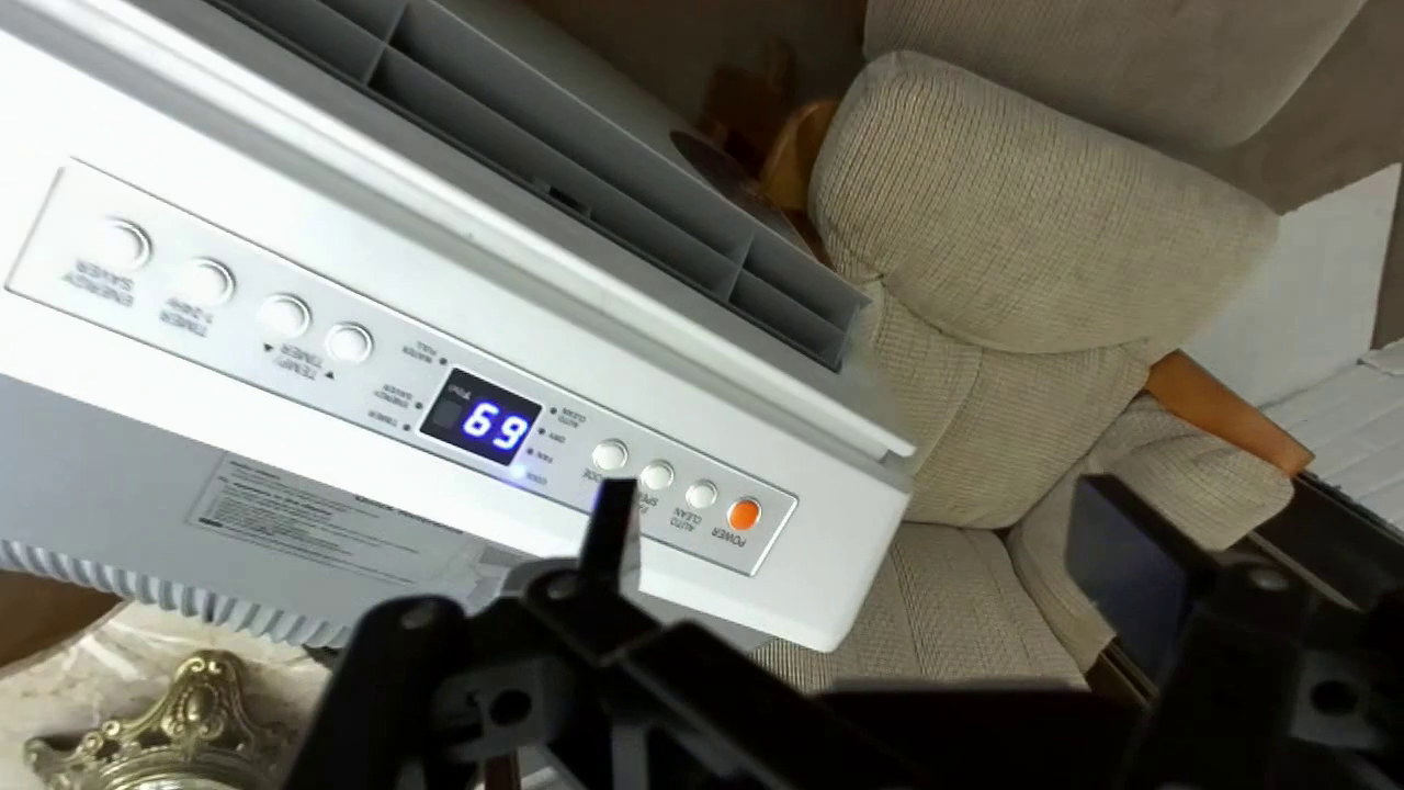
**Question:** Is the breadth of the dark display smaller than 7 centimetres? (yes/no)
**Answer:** yes

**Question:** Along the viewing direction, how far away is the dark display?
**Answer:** 32.6 centimetres

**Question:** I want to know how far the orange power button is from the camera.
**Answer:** 38.7 centimetres

